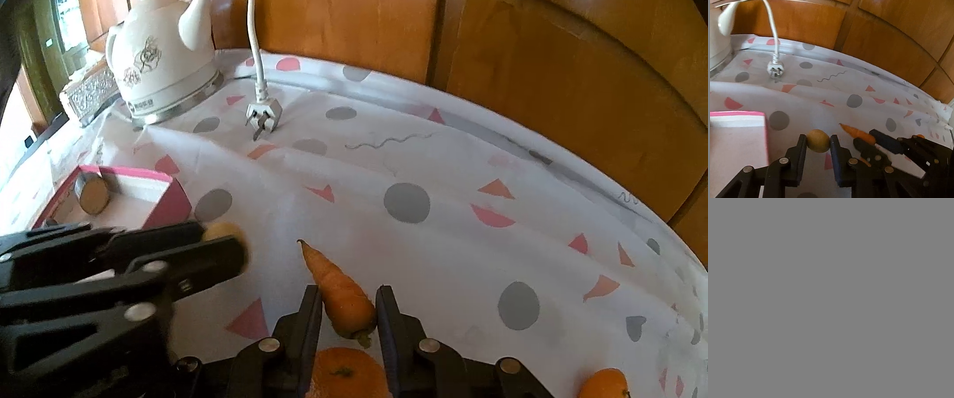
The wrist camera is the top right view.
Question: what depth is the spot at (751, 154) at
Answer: Maybe 11.0 cm.

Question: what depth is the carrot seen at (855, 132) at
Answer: Maybe 15.6 cm.

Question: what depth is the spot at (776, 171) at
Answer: Maybe 6.0 cm.

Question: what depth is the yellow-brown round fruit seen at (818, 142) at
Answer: Maybe 11.2 cm.

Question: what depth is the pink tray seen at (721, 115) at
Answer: Maybe 10.2 cm.

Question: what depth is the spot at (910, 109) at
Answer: Maybe 25.8 cm.

